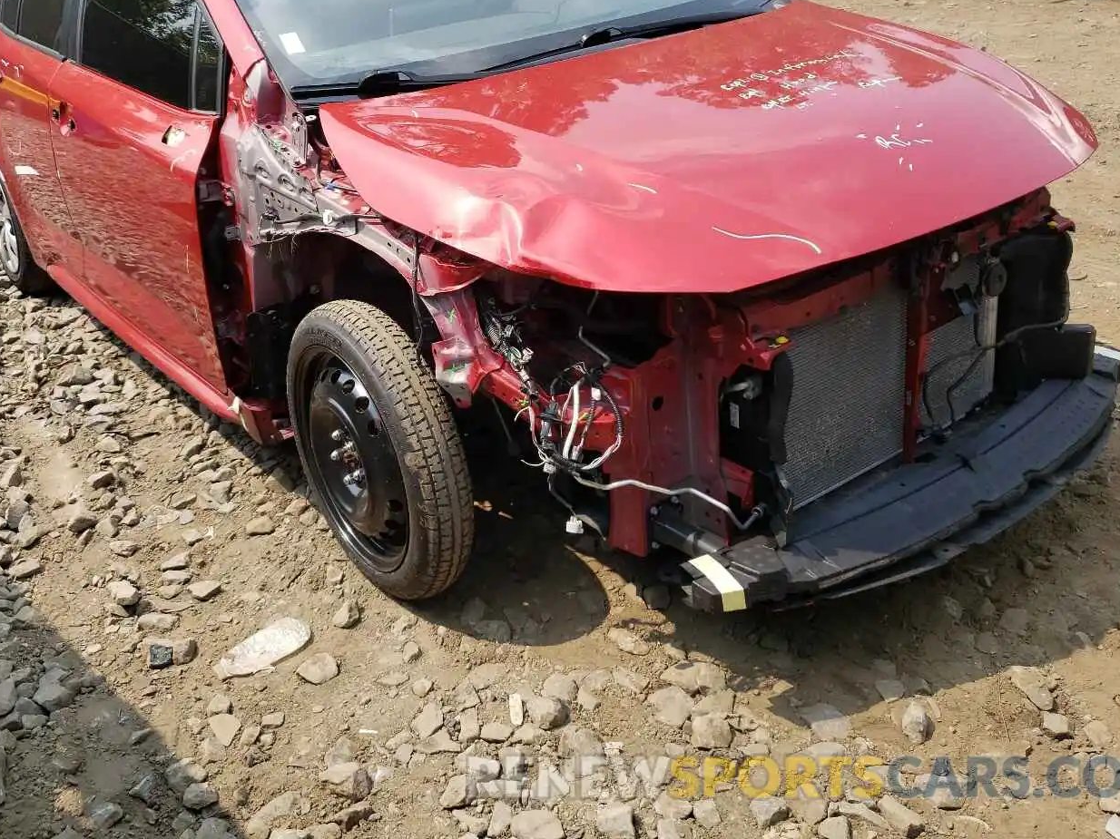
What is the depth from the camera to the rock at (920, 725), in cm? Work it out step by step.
Edges: (916, 699), (916, 745)
Physical span across the view ≈ 10.1 cm
Apparent span = 745 - 699 = 46 px
Focal length ≈ 1160 px
Depth = focal length × physical span / apparent span = 1160 × 10.1 / 46 = 254.7 cm
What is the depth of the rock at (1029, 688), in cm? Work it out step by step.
Edges: (1012, 666), (1053, 708)
Physical span across the view ≈ 13.7 cm
Apparent span = √((1053 - 1012)² + (708 - 666)²) = 59 px
Depth = focal length × physical span / apparent span = 1160 × 13.7 / 59 = 269.4 cm
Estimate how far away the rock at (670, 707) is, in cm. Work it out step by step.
Edges: (647, 702), (693, 702)
Physical span across the view ≈ 10.6 cm
Apparent span = 693 - 647 = 46 px
Depth = focal length × physical span / apparent span = 1160 × 10.6 / 46 = 267.3 cm
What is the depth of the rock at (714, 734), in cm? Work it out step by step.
Edges: (689, 731), (733, 731)
Physical span across the view ≈ 9.8 cm
Apparent span = 733 - 689 = 44 px
Depth = focal length × physical span / apparent span = 1160 × 9.8 / 44 = 258.4 cm
